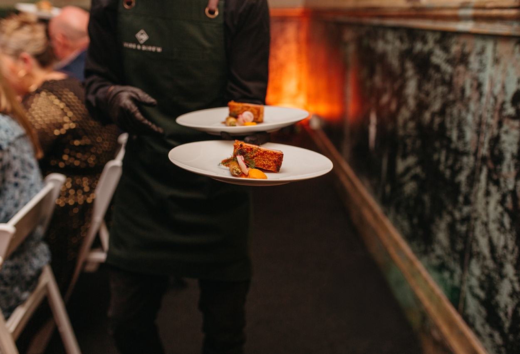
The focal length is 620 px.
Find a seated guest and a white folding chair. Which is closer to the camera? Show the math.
Seated guest: pixel (70, 39), depth ≈ 271.7 cm
White folding chair: pixel (98, 218), depth ≈ 190.9 cm
Compare the depths: 190.9 < 271.7
Closer: white folding chair
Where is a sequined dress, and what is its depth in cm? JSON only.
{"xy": [70, 160], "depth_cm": 193.5}
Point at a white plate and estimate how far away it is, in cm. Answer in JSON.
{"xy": [224, 149], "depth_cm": 126.6}
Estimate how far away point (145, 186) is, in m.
1.444
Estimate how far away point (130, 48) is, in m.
1.393
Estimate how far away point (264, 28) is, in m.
1.388
